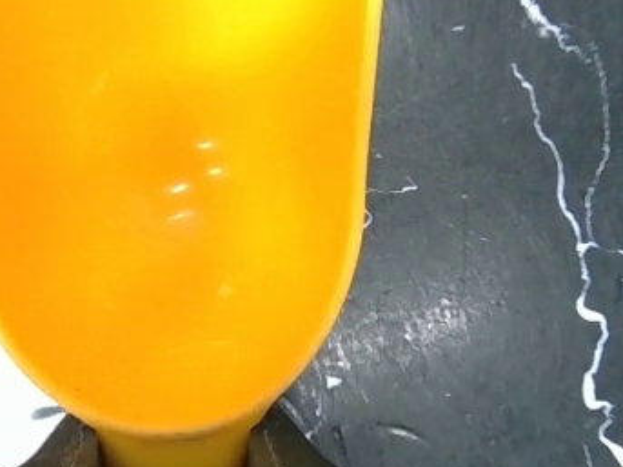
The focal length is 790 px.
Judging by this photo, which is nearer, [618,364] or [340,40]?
[340,40]

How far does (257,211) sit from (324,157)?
12 mm

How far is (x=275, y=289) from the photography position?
0.384 feet

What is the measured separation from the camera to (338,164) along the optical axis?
11.6cm

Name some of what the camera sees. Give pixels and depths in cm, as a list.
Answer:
- orange scoop (146, 139): 11.0 cm

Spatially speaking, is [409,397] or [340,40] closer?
[340,40]

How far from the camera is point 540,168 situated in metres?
0.206

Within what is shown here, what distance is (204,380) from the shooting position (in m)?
0.114

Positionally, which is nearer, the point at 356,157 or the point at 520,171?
the point at 356,157

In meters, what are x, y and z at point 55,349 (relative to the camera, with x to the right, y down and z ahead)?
(-0.037, 0.017, 0.109)

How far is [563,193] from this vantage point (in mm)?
208

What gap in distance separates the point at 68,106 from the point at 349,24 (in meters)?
0.039

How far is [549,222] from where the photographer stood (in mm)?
208

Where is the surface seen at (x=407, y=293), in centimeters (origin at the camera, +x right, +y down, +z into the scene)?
(2.4, 1.6, 20.6)

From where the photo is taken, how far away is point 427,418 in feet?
0.691

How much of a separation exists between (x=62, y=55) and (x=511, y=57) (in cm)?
12.8

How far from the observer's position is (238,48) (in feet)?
0.359

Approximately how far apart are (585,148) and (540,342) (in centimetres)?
5.0
